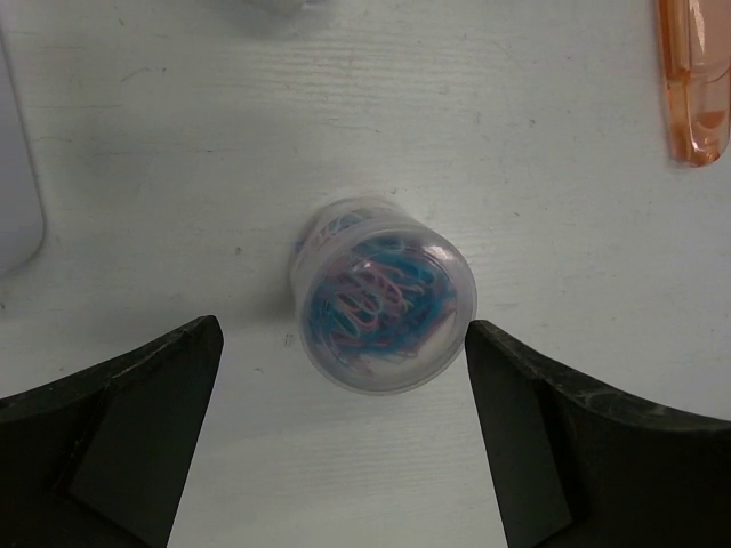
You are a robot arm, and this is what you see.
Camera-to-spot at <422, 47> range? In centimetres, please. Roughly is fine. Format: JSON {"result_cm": 17}
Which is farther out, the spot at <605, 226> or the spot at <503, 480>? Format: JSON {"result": "spot at <605, 226>"}
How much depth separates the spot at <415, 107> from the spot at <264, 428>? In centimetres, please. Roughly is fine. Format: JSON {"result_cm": 3}
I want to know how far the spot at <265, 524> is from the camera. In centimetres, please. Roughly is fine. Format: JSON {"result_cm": 23}
